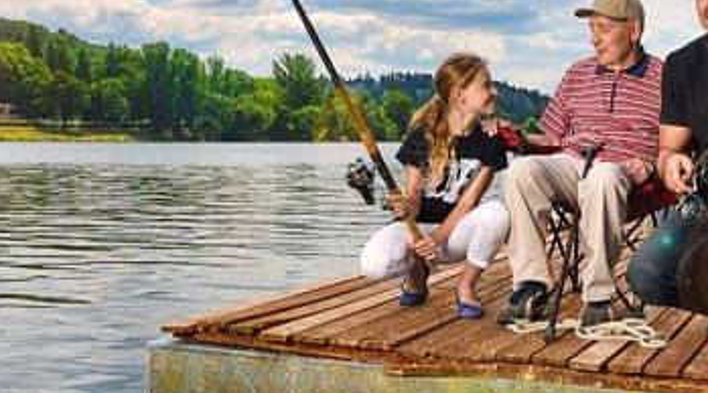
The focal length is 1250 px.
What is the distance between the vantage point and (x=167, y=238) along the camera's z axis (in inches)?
686

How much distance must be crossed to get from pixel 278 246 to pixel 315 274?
3.26m

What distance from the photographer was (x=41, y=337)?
30.0 feet

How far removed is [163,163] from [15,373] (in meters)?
52.7

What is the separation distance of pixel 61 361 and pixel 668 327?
4.03m

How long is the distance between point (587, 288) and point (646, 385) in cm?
82

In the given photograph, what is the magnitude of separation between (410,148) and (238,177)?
36264mm

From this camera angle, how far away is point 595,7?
248 inches

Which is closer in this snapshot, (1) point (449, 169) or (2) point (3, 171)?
(1) point (449, 169)

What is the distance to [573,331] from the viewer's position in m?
5.97

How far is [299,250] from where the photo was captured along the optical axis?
15.9 meters

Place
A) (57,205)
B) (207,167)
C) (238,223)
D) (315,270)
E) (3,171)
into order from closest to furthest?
(315,270) < (238,223) < (57,205) < (3,171) < (207,167)

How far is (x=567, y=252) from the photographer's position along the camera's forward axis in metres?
6.14

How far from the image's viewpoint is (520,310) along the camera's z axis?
6080 millimetres

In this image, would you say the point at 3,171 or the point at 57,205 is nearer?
the point at 57,205

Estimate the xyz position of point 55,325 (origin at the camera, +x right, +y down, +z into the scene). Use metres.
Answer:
(-2.22, 0.96, 9.65)

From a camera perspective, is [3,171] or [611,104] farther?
[3,171]

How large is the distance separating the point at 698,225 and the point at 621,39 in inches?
51.2

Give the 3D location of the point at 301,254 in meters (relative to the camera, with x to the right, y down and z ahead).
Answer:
(-0.63, 0.70, 15.38)

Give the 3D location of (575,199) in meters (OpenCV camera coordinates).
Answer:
(1.09, 0.02, 6.08)

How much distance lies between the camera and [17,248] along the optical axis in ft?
52.5

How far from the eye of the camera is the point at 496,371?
5.38 m

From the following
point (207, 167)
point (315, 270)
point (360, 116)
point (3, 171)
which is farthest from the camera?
point (207, 167)
